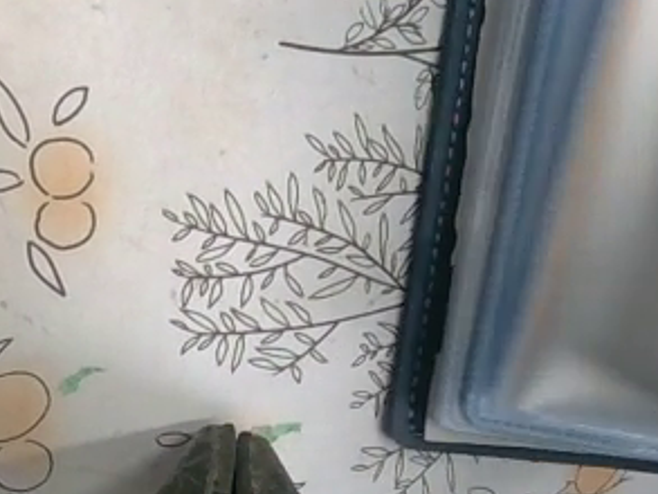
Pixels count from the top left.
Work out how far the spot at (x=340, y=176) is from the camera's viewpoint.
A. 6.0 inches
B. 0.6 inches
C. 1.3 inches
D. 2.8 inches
A
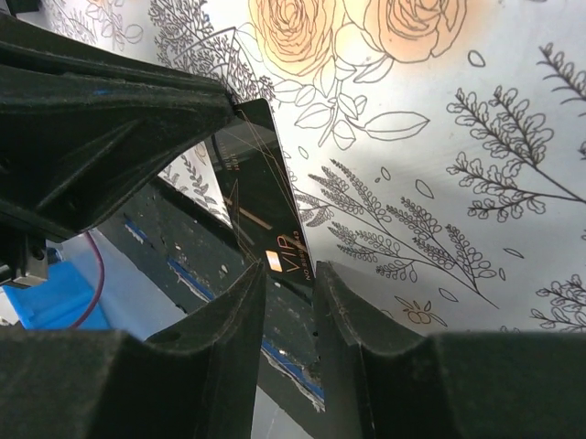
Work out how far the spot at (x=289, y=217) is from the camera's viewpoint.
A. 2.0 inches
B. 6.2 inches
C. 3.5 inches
B
